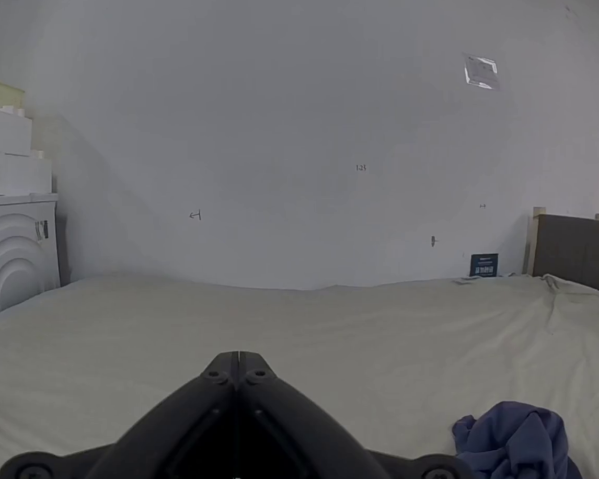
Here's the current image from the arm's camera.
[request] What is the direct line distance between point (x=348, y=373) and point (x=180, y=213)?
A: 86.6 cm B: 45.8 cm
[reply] A
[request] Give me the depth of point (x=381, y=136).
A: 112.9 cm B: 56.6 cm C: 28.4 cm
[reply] A
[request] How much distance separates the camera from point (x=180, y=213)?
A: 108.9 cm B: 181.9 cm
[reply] A
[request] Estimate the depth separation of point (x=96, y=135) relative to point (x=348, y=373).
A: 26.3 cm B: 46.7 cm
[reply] B
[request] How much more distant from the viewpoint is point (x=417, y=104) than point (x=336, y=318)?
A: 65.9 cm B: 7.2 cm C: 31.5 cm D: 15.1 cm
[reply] C
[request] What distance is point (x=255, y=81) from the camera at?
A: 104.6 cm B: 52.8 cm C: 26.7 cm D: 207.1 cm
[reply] A
